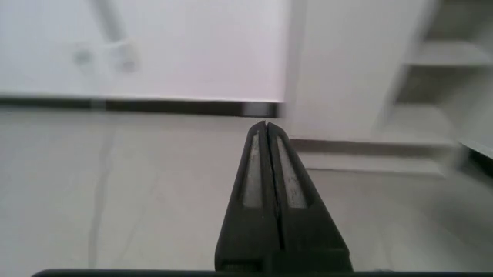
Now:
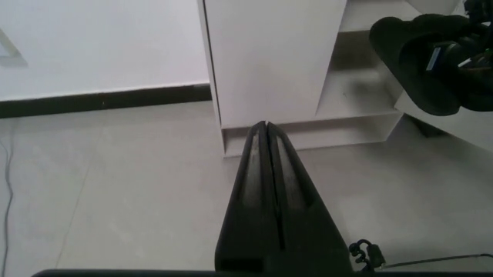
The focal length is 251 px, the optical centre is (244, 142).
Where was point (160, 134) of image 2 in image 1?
[229, 140]
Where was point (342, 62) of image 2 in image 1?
[406, 96]
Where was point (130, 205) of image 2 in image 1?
[199, 195]
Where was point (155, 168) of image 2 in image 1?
[223, 168]
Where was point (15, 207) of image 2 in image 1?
[109, 181]
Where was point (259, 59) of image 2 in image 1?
[334, 82]
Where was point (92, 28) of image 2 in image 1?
[193, 48]
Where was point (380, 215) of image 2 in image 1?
[433, 244]
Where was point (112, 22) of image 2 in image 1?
[210, 44]
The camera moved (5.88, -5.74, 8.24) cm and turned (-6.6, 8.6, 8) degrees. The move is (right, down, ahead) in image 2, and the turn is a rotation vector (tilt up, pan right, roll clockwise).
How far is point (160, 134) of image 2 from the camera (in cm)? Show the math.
In image 1: (229, 140)
Lens distortion: small
Corrected for the turn = (229, 140) rotated by (6.6, -8.6, -8) degrees = (188, 115)
Disparity in x = 188 − 160 = 28 px
Pixels from centre = 188 − 244 = -56 px
Depth = (focal length × move right − pixels from centre × move ahead) / disparity = (251 × 5.88 − (-56) × 8.24) / 28 = (1475.88 − (-461.44)) / 28 = 1937.32 / 28 = 69.2 cm
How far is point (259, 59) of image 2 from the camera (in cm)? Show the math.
In image 1: (334, 82)
Lens distortion: small
Corrected for the turn = (334, 82) rotated by (6.6, -8.6, -8) degrees = (285, 44)
Disparity in x = 285 − 259 = 26 px
Pixels from centre = 285 − 244 = 41 px
Depth = (focal length × move right − pixels from centre × move ahead) / disparity = (251 × 5.88 − 41 × 8.24) / 26 = (1475.88 − 337.84) / 26 = 1138.04 / 26 = 43.8 cm
